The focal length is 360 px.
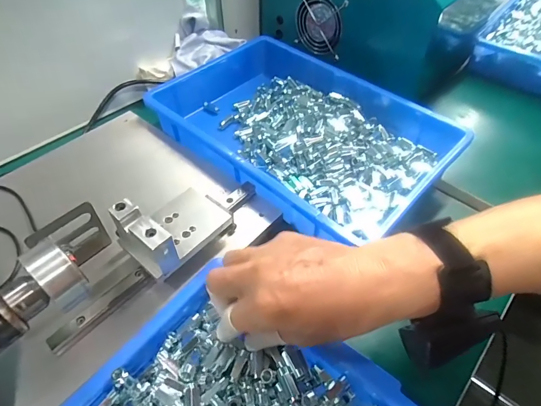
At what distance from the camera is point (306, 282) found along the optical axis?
0.242 m

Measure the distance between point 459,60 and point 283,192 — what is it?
1.604 ft

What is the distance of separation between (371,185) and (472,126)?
11.34 inches

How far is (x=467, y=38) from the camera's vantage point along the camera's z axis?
0.617m

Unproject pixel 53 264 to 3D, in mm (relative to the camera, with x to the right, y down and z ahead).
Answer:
(-153, 43, 251)

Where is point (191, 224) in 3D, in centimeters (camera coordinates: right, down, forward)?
(-7.6, 2.1, 34.7)

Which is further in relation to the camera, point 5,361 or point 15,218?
point 15,218

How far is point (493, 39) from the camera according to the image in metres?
0.637

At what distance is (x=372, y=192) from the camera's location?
44.1 centimetres

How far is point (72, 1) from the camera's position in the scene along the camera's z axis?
0.581m

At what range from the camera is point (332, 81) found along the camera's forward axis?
0.538 metres

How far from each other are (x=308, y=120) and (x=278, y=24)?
226 mm

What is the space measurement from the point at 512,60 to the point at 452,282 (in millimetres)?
543

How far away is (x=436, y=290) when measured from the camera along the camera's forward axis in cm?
23.6

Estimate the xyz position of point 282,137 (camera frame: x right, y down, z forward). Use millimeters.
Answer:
(16, -90, 489)

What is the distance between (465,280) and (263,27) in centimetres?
57.2

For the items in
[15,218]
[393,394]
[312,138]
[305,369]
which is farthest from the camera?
[312,138]

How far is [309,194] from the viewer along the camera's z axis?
44.3 cm

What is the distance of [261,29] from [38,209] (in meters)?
0.482

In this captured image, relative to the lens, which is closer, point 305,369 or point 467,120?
point 305,369

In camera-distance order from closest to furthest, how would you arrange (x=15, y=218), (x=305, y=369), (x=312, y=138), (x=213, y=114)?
1. (x=305, y=369)
2. (x=15, y=218)
3. (x=312, y=138)
4. (x=213, y=114)

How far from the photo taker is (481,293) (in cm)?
23.8

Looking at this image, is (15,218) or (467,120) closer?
(15,218)
